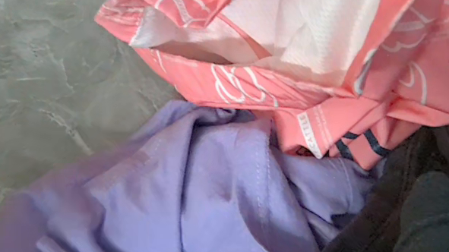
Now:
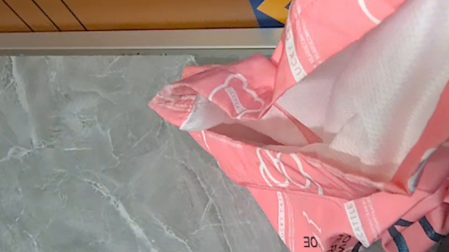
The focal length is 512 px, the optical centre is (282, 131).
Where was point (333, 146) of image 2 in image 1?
[284, 58]
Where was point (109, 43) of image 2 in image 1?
out of view
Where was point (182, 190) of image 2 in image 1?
[139, 117]
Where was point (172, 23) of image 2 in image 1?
out of view
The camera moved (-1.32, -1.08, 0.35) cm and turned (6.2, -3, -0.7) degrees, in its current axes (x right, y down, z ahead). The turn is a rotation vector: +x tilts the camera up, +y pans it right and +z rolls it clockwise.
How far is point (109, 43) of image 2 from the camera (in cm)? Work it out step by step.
Match in image 1: out of view, so can't triangulate
Depth by eye: about 51.8 cm
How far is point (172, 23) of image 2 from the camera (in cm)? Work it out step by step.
Match in image 1: out of view, so can't triangulate
Depth by eye: about 52.7 cm
